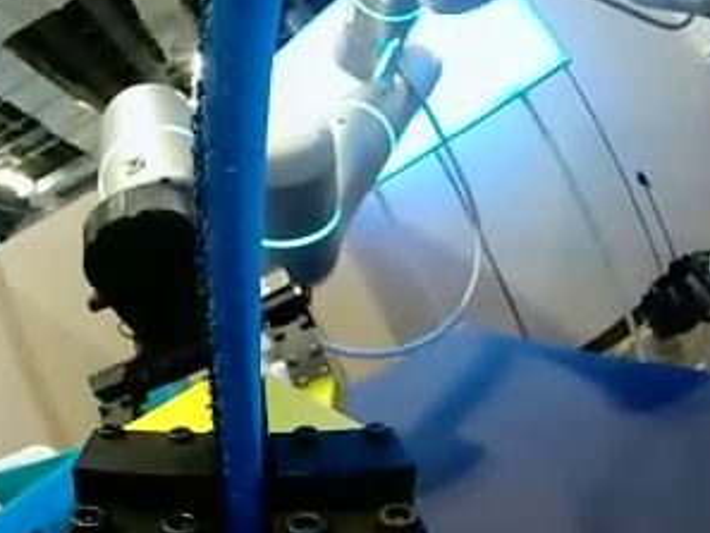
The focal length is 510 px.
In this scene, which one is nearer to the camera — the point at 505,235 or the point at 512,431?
the point at 512,431

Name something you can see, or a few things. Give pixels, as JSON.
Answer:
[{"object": "insole", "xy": [256, 149]}]

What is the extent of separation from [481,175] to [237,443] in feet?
7.209

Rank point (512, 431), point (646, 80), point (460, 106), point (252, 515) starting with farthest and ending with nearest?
1. point (646, 80)
2. point (460, 106)
3. point (512, 431)
4. point (252, 515)

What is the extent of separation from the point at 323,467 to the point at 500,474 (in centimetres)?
40.3

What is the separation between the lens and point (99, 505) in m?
0.072

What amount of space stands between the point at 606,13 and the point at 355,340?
2013 millimetres

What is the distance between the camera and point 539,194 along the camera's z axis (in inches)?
84.28

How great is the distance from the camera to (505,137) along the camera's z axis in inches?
84.11

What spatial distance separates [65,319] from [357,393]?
207.6cm

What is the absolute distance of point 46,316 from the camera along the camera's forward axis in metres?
2.367

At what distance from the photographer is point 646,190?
2.142m

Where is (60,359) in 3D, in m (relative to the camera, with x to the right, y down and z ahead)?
(-1.534, 0.558, 2.362)

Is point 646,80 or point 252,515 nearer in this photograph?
point 252,515

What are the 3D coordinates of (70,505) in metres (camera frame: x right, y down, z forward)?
(-0.327, 0.315, 0.507)

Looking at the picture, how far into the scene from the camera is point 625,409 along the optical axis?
40.0cm

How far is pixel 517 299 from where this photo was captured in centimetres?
216.2

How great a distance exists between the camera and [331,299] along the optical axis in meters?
2.231
